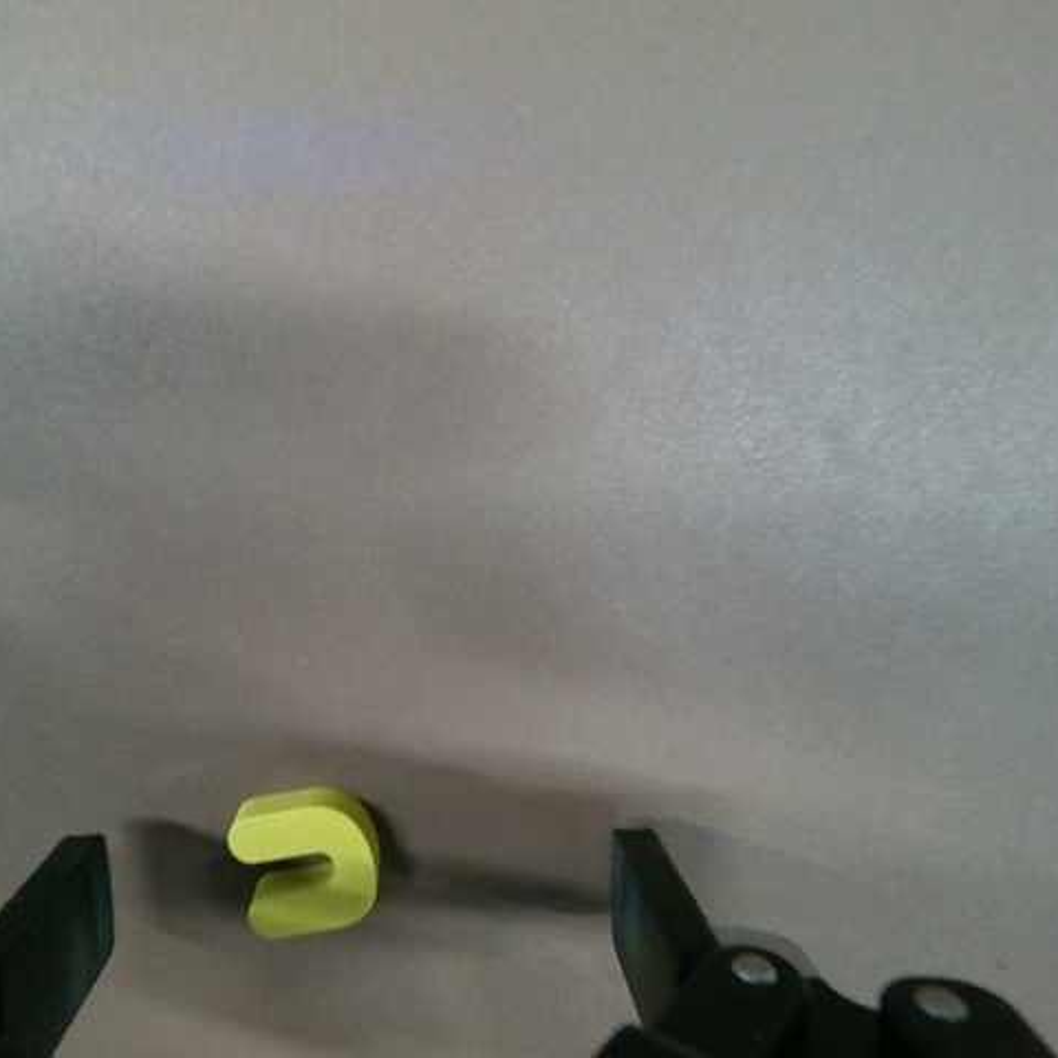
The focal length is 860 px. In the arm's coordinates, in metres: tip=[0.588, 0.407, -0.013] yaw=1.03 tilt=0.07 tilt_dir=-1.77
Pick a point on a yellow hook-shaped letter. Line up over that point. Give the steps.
Yellow hook-shaped letter: at (351, 867)
Spot straight below the gripper: (363, 842)
Error right in the image ~ 0.001 m
Error up in the image ~ 0.005 m (as if seen from straight overhead; perspective puts the point's pixel below the landing spot)
Image right, in the arm's axes = (cos(yaw), sin(yaw)) = (cos(1.03), sin(1.03)) = (0.515, 0.857)
Image up, in the arm's axes = (-sin(yaw), cos(yaw)) = (-0.857, 0.515)
Move = error right * image right + error up * image up = 0.001 * (0.515, 0.857) + 0.005 * (-0.857, 0.515) = (-0.004, 0.003) m
New position = tip + move = (0.588, 0.407) + (-0.004, 0.003) = (0.584, 0.410) m
Length of the move = sqrt((-0.004)**2 + 0.003**2) = 0.005 m
Lined up before the move (within 0.02 m)? 0.005 < 0.02, so yes
